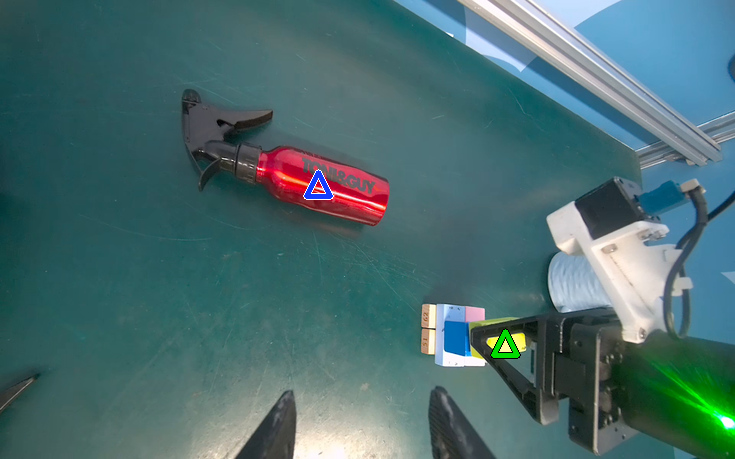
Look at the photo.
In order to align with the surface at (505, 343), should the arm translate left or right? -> right
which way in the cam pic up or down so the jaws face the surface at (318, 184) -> up
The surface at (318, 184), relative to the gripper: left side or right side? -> left
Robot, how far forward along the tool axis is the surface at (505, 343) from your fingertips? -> 0.109 meters
